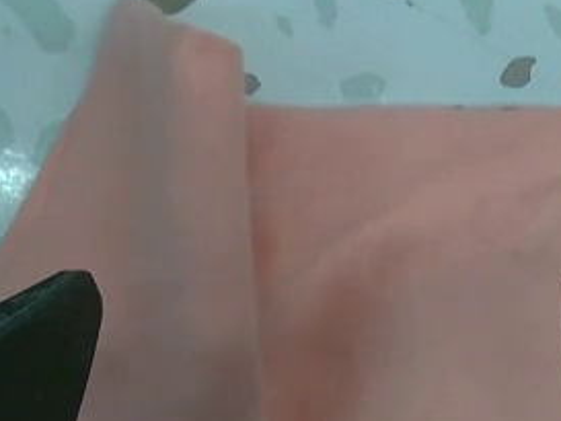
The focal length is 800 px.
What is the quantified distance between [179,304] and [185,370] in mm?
18

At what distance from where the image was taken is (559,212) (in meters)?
0.24

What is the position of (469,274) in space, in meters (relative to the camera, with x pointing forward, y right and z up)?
(0.239, 0.057, -0.019)

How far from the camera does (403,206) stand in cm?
23.6

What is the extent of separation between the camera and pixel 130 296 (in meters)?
0.22

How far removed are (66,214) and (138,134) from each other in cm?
2.8

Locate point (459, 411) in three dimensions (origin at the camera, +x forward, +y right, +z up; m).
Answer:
(0.236, 0.053, -0.059)

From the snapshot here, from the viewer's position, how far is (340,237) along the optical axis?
233 mm

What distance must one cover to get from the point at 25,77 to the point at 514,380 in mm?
165

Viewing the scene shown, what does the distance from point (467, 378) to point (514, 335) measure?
0.065 feet

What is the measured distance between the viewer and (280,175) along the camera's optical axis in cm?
23.0

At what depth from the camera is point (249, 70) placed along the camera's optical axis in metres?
0.23

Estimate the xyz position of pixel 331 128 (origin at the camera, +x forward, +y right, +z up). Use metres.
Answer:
(0.234, 0.015, 0.024)

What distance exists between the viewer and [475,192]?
240 millimetres

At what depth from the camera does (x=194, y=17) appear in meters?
0.23

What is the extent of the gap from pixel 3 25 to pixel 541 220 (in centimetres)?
16.5

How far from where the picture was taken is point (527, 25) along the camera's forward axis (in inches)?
9.66
